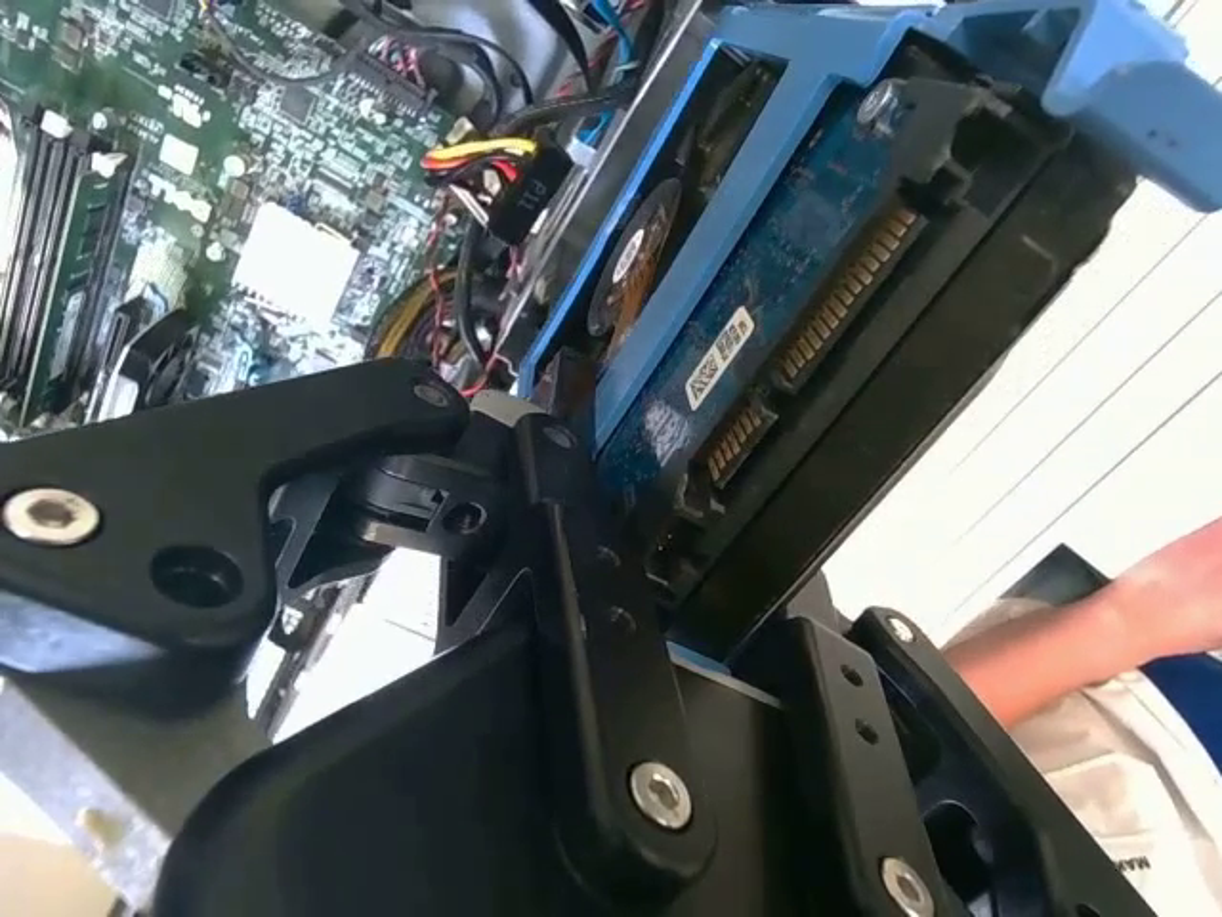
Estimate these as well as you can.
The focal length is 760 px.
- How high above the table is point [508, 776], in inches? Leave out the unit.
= 11.9
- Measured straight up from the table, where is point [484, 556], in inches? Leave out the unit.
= 10.2
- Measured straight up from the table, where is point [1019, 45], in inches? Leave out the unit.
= 9.8
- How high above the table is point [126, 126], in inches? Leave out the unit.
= 0.0
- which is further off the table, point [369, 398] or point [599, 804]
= point [599, 804]
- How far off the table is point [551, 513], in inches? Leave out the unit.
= 10.5
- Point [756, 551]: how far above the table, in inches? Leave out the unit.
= 10.4
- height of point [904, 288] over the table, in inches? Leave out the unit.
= 10.3
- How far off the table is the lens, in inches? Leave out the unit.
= 13.6
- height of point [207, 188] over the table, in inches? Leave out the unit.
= 0.0
